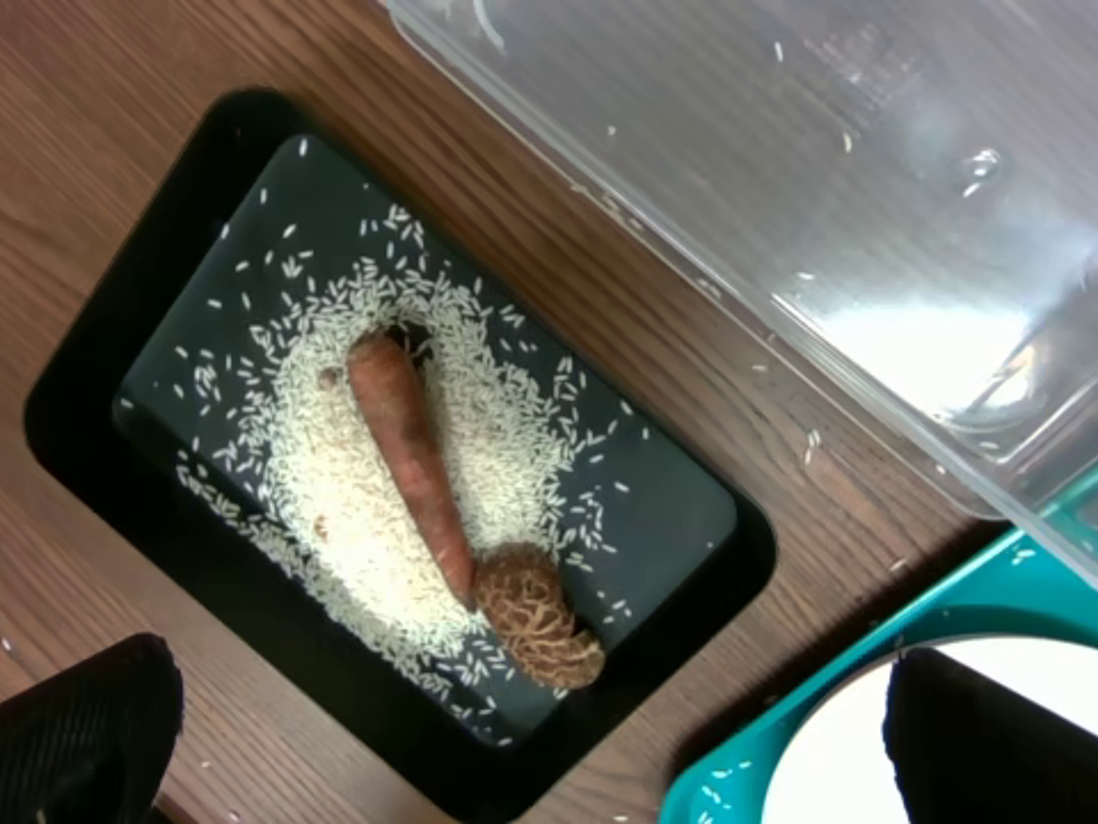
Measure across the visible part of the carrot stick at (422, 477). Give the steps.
True span ≈ 12.1 cm
Opposite edges: (366, 337), (472, 602)
Span in pixels = √((472 - 366)² + (602 - 337)²) = 285 px
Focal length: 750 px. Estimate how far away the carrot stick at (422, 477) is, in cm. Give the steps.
Distance from the camera = focal length · true span / span in pixels = 750 · 12.1 / 285 = 31.8 cm
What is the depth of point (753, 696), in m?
0.327
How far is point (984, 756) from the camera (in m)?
0.076
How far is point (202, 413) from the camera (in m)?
0.336
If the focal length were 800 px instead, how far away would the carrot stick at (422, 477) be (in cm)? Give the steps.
Distance from the camera = focal length · true span / span in pixels = 800 · 12.1 / 285 = 34.0 cm
